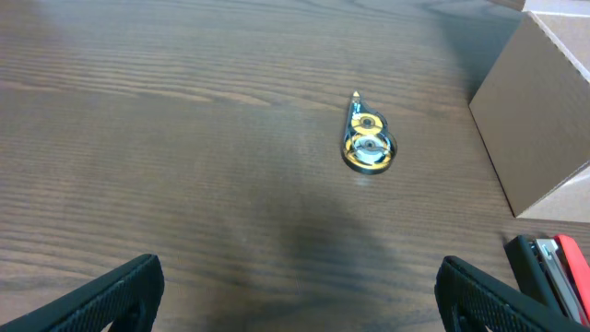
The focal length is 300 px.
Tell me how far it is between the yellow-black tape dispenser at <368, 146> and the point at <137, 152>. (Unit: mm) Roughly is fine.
201mm
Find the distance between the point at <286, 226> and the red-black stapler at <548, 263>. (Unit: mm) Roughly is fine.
176mm
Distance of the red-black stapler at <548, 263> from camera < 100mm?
nope
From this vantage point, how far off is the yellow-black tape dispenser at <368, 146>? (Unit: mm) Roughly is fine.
258mm
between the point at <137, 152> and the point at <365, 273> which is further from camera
the point at <137, 152>
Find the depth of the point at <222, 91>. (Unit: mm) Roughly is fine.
314mm
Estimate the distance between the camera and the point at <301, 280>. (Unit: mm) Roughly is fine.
201mm
